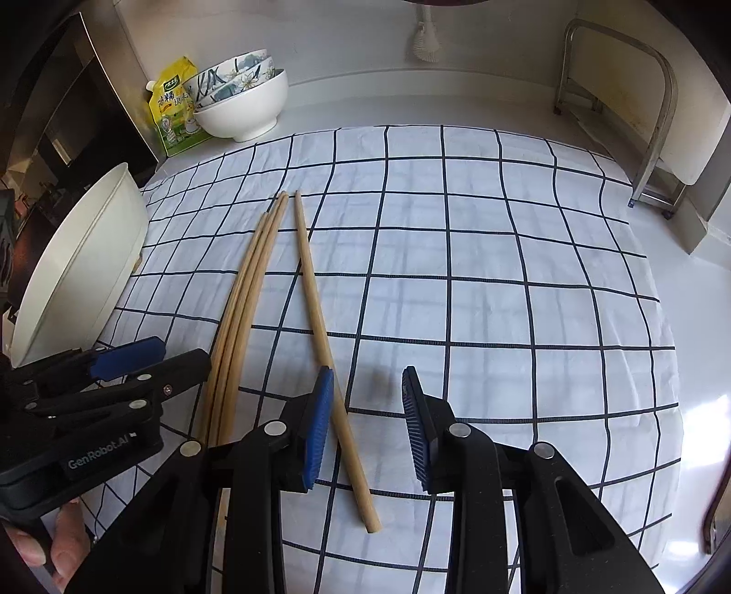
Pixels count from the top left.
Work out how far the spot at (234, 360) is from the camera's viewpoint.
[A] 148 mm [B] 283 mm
[A] 148 mm
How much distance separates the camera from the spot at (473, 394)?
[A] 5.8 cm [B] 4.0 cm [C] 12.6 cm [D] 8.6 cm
[C] 12.6 cm
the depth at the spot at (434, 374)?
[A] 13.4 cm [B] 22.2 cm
[A] 13.4 cm
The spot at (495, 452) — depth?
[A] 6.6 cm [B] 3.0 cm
[A] 6.6 cm
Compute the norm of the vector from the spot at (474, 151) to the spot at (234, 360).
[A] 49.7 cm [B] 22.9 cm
[B] 22.9 cm
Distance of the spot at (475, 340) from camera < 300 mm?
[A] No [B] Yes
[B] Yes
